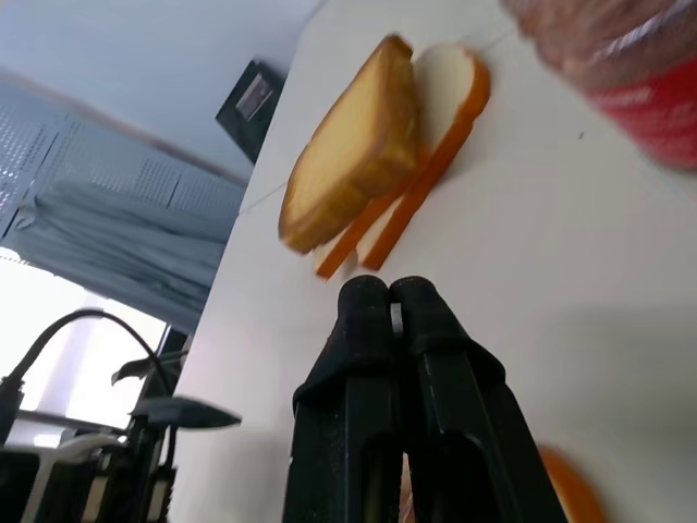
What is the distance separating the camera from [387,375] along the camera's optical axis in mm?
65

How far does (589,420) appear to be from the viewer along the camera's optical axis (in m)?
0.129

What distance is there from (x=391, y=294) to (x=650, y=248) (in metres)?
0.095

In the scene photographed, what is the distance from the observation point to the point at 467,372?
0.065m

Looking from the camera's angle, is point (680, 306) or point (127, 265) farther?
point (127, 265)

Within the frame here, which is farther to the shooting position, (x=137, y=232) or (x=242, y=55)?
(x=137, y=232)

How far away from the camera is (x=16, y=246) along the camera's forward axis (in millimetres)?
1242

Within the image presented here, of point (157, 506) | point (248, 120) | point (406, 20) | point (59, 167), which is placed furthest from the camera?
point (59, 167)

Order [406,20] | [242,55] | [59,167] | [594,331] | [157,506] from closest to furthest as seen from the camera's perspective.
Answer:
[594,331], [157,506], [406,20], [242,55], [59,167]

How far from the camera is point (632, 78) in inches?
3.97

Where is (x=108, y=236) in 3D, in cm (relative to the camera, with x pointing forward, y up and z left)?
(131.9, 8.2, 72.5)

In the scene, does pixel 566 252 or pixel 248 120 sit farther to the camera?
pixel 248 120

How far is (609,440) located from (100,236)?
1454 mm

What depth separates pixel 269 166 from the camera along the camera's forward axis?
60.9 centimetres

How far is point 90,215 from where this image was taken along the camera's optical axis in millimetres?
1324

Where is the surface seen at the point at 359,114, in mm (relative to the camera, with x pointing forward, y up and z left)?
(263, 91, -10)

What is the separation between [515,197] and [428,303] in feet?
0.422

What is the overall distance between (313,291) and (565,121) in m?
0.212

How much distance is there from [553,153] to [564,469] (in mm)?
123

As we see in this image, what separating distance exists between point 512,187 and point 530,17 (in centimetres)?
10.1

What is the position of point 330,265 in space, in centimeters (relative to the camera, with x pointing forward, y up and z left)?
(28.4, -0.1, 0.8)

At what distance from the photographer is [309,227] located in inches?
10.85

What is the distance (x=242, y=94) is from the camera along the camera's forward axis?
3.350ft
